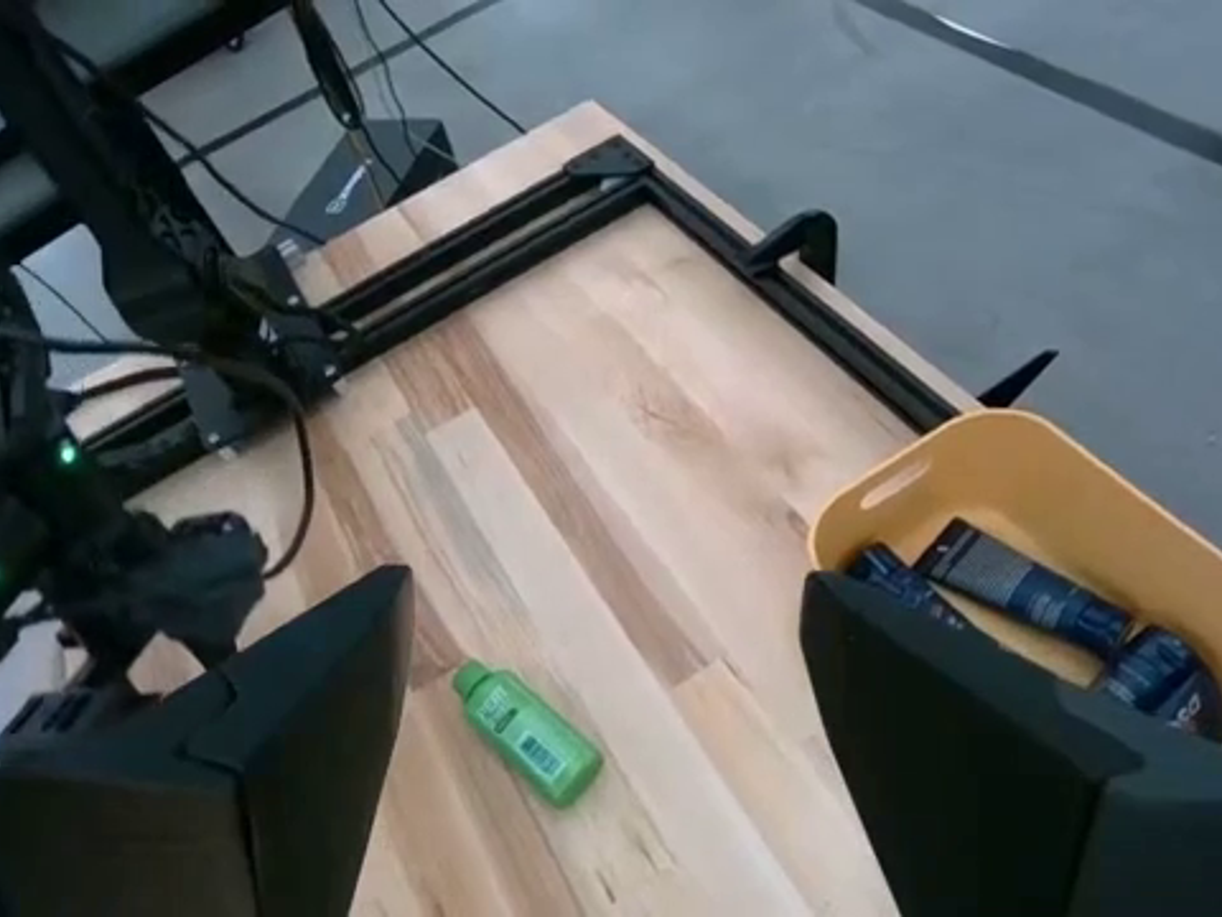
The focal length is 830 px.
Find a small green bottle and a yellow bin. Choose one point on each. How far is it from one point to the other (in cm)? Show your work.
Small green bottle: pixel (533, 737), depth ≈ 45.6 cm
Yellow bin: pixel (1001, 472), depth ≈ 45.7 cm
Offset across the image ≈ 29.8 cm
Depth offset = 45.7 - 45.6 = 0.1 cm
Distance = √(offset across the image² + depth offset²) = √(29.8² + 0.1²) = 29.8 cm
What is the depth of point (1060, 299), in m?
1.627
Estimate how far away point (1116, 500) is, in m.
0.402
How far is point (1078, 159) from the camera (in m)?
1.827
